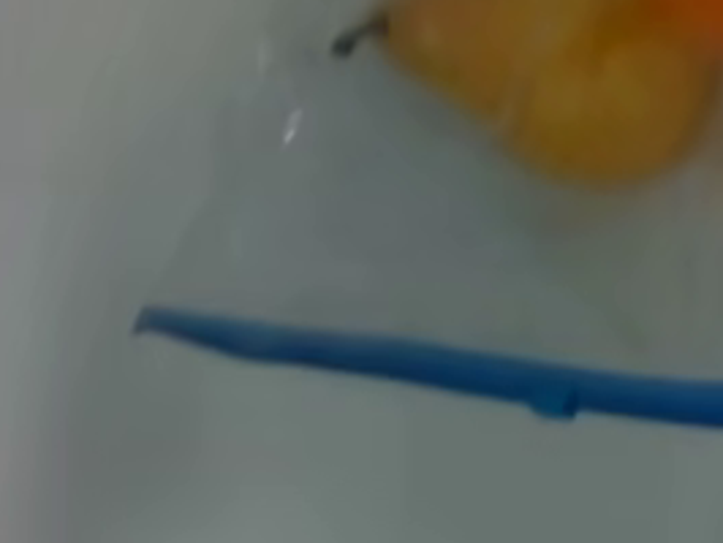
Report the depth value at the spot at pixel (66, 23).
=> 774 mm.
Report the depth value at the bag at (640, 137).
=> 440 mm.
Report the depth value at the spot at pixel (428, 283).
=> 527 mm.
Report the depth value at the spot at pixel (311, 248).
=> 583 mm.
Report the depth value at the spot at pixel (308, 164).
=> 595 mm.
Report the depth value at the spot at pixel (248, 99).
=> 636 mm.
